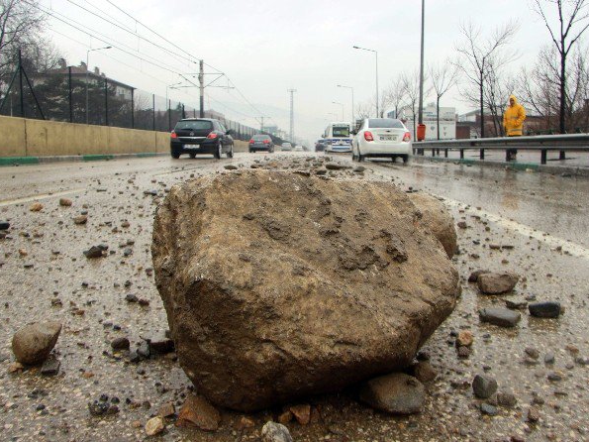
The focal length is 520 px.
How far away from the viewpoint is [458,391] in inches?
68.2

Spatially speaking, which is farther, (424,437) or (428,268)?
(428,268)

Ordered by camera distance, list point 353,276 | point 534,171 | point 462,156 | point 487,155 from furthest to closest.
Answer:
point 487,155
point 462,156
point 534,171
point 353,276

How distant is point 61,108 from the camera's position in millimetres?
21897

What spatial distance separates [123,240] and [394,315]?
2.73 m

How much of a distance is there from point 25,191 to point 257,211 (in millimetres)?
5866

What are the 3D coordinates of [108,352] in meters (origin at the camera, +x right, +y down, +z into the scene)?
(-0.73, 0.51, 2.04)

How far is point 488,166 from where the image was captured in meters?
15.5

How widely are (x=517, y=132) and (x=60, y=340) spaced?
16.9 metres

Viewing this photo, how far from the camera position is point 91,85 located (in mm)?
24834

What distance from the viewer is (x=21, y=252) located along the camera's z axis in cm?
345

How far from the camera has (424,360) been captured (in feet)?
6.34

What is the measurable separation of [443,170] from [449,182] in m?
3.99

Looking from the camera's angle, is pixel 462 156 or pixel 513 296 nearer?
pixel 513 296

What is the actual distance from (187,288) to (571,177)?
10836 mm

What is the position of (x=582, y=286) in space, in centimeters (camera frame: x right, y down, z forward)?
(160, 37, 283)

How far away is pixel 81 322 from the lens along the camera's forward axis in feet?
7.63

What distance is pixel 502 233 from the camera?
430cm

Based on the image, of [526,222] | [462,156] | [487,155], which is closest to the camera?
[526,222]

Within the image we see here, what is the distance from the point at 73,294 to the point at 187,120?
1828cm

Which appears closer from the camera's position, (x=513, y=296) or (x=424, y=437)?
(x=424, y=437)

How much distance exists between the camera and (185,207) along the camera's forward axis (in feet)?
6.64

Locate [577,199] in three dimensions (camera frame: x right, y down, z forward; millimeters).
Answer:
(3786, -284, 6825)
